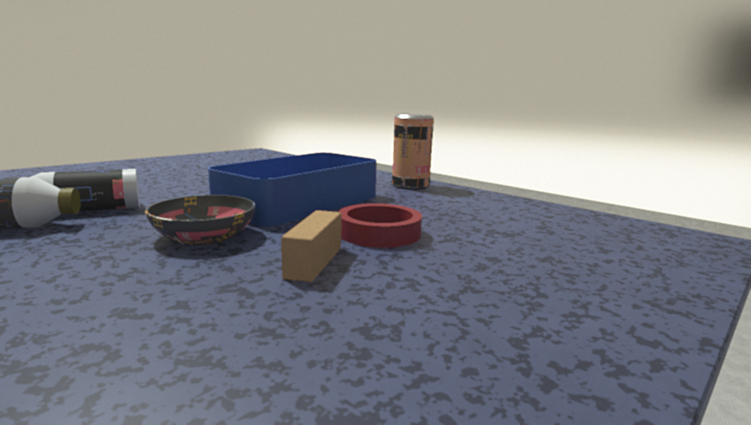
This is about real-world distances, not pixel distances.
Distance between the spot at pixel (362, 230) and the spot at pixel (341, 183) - 6.5 inches
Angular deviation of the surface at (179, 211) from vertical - 32 degrees
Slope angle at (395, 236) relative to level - 90 degrees
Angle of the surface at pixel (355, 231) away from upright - 0 degrees
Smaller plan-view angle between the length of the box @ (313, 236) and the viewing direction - 11 degrees
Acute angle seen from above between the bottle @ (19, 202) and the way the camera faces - 75 degrees
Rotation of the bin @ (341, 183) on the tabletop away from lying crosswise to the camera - 53 degrees
